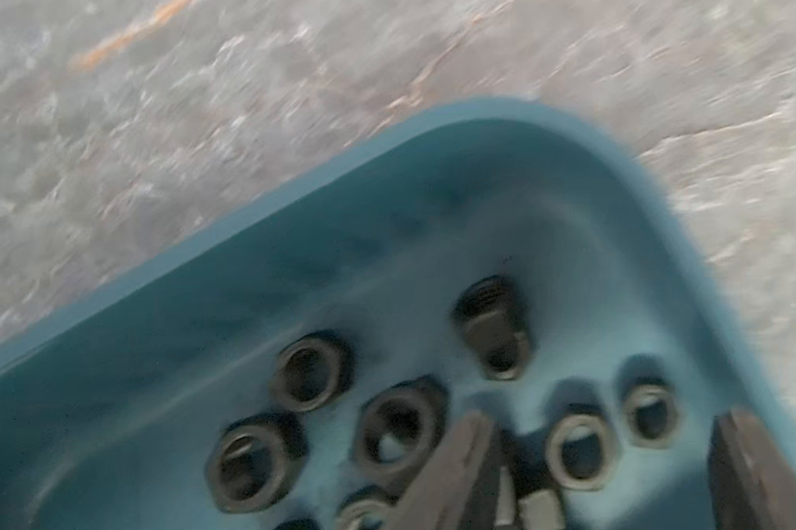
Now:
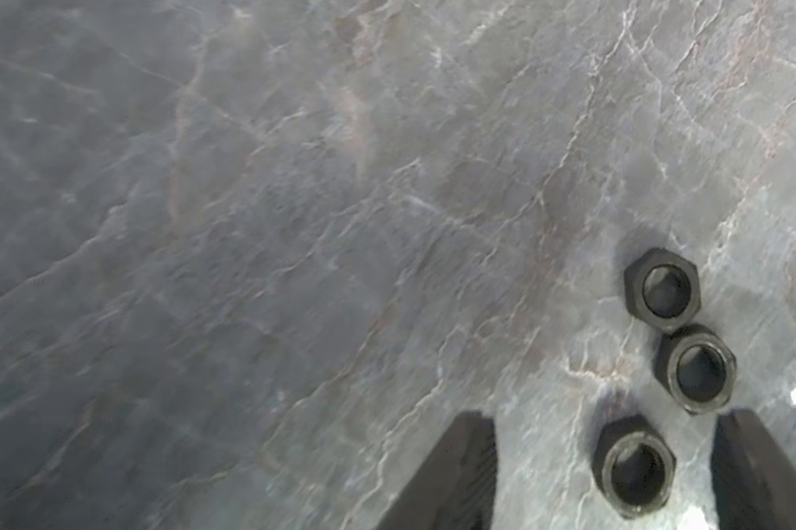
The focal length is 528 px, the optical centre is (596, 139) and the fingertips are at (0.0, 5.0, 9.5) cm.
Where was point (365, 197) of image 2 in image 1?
out of view
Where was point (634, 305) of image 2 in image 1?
out of view
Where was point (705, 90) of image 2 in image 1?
out of view
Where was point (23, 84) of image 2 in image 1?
[744, 1]
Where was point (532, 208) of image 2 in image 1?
out of view
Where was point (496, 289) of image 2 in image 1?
out of view
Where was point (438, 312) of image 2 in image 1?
out of view
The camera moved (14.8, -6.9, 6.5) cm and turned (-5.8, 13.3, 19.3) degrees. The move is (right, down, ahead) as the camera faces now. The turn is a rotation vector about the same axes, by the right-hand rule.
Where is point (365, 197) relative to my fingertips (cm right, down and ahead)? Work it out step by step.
Same point in image 1: out of view, so can't triangulate
Depth ≈ 15.7 cm
Right of the camera = (x − centre x) × depth ÷ focal length = (365 − 596) × 15.7 ÷ 528 = -6.9 cm
Down from the camera = (y − centre y) × depth ÷ focal length = (197 − 139) × 15.7 ÷ 528 = 1.7 cm
Offset = (right, down, depth) − fingertips = (-6.9, 1.7, 15.7) − (0.0, 5.0, 9.5) = (-6.9, -3.3, 6.2) cm
Between the fingers? no
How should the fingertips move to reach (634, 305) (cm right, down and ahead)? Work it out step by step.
Same point in image 1: out of view, so can't triangulate
Depth ≈ 15.4 cm
Right of the camera ≈ 1.1 cm
Down from the camera ≈ 4.6 cm
Offset = (right, down, depth) − fingertips = (1.1, 4.6, 15.4) − (0.0, 5.0, 9.5) = (1.1, -0.4, 5.9) cm
Between the fingers? no
